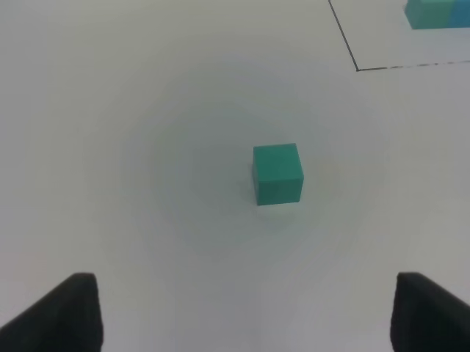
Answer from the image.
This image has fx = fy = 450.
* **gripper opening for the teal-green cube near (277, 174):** 4.5 centimetres
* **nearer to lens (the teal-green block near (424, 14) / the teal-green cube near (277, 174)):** The teal-green cube
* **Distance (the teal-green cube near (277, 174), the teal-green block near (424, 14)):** 33.4 centimetres
